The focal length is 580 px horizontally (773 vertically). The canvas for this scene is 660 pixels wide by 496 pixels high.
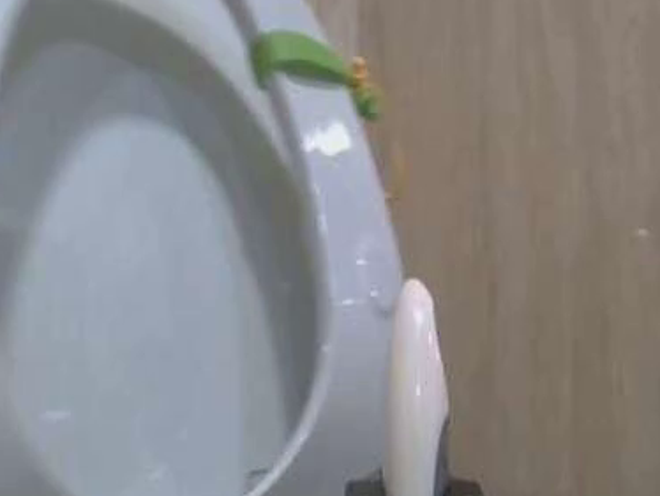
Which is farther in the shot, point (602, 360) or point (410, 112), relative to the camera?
point (410, 112)

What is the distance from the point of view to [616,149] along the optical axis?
67.2 cm

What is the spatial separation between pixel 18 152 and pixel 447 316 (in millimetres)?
580

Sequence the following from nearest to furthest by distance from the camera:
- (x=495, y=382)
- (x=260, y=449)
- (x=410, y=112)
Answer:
(x=260, y=449) → (x=495, y=382) → (x=410, y=112)

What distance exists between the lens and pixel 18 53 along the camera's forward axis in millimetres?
388

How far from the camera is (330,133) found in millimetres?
450

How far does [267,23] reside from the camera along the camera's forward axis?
0.451m

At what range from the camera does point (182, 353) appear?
1.391 feet

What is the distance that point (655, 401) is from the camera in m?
0.580

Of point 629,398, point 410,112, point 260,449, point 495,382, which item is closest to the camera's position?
point 260,449

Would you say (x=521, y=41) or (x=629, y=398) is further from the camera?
(x=521, y=41)

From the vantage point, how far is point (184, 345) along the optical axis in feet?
1.403

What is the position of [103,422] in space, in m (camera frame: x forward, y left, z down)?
(0.372, 0.142, 0.083)

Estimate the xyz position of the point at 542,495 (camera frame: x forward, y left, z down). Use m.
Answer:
(0.659, -0.258, 0.225)

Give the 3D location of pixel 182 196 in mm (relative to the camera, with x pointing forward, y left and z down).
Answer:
(461, 112, -29)

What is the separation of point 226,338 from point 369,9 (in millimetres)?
766

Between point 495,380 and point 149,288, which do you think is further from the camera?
point 495,380

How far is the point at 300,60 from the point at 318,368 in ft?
0.574

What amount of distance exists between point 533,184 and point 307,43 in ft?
1.368

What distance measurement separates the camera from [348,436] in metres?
0.391

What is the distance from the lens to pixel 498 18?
2.813ft

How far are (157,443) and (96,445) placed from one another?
0.132 ft

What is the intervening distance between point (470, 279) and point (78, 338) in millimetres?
551
